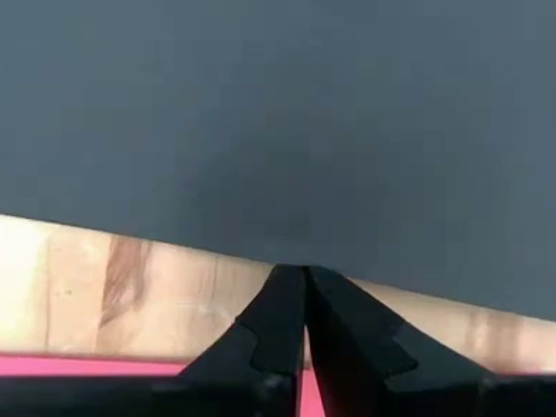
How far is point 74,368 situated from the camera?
101mm

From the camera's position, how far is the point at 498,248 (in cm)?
10.7

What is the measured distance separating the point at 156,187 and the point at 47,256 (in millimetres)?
28

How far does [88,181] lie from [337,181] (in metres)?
0.054

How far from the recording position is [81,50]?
0.095m

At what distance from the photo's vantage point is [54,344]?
0.331 feet

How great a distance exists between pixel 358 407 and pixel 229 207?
0.162ft

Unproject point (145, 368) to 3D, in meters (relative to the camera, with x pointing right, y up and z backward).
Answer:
(-0.030, -0.036, -0.103)

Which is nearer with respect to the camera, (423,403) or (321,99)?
(423,403)

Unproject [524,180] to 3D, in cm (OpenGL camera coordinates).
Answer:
(5.7, 0.7, -10.7)

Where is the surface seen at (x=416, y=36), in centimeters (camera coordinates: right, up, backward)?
(3.1, 3.8, -10.2)

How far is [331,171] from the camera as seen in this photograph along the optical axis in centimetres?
10.2

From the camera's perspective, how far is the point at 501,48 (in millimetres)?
104

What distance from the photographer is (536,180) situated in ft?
0.351

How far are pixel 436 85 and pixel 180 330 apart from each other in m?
0.080

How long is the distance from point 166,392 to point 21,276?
0.264ft

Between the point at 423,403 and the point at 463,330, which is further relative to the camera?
the point at 463,330

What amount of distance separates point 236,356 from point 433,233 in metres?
0.061

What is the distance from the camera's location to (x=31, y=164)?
0.096m

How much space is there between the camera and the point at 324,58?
10.0cm
